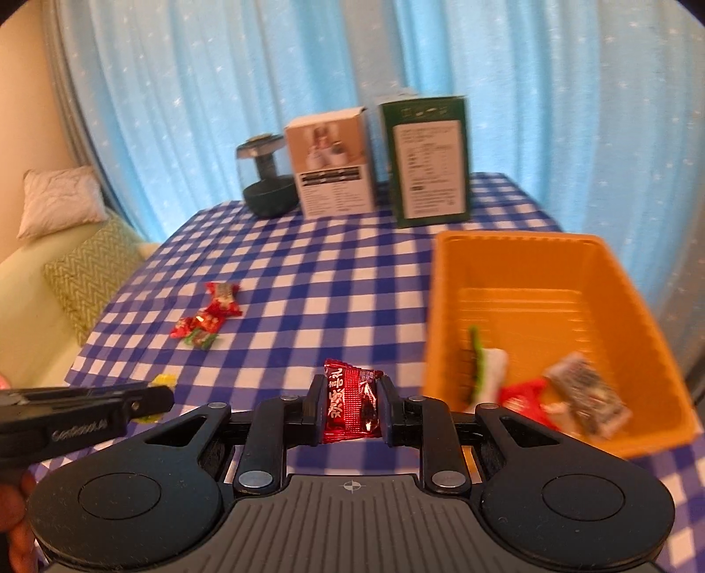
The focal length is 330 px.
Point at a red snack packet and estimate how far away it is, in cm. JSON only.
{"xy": [351, 414], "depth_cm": 12.8}
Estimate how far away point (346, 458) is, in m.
0.248
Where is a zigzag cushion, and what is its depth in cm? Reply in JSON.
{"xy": [87, 277], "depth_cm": 96.2}
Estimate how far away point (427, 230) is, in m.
0.498
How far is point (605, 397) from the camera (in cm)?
20.8
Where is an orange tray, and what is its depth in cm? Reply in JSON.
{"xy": [542, 297], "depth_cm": 34.5}
